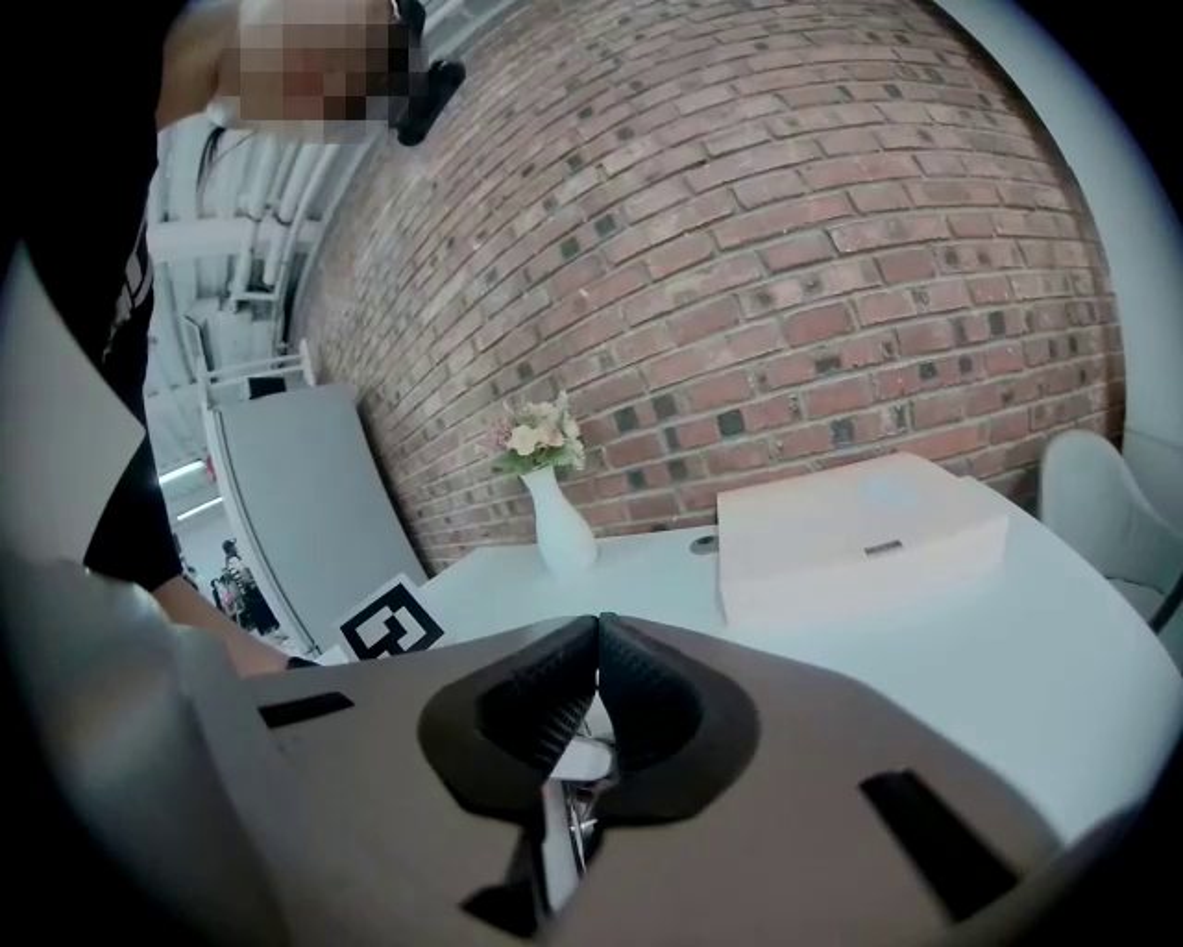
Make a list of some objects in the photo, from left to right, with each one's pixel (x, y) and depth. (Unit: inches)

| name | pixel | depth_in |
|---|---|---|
| flower bouquet | [531, 437] | 15.9 |
| white flower vase | [566, 544] | 19.3 |

